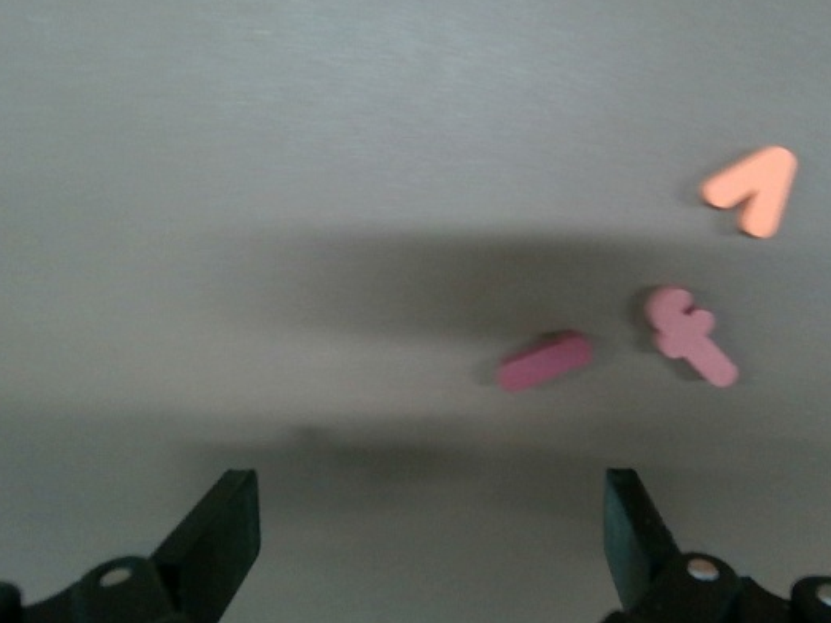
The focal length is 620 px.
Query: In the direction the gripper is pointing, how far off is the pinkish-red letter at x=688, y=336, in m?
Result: 0.019 m
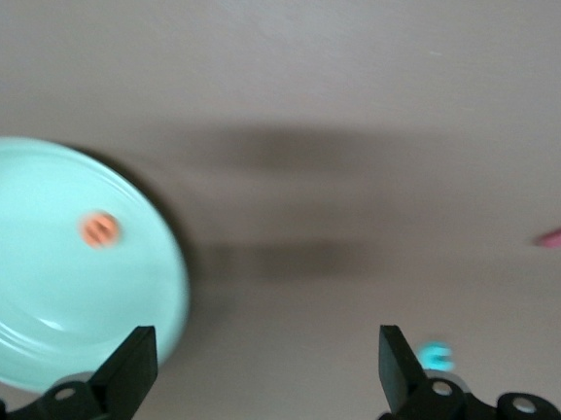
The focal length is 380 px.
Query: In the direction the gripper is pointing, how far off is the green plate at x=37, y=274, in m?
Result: 0.124 m
